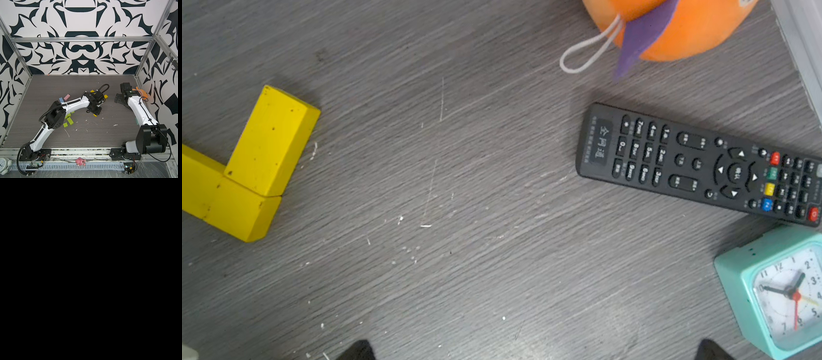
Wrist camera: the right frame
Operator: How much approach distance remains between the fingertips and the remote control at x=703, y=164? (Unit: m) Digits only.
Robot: 0.128
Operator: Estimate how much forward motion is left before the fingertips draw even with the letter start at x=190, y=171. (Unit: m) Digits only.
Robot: 0.121
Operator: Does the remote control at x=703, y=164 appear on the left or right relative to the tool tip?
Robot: right
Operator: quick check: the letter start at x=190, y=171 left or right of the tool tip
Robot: left
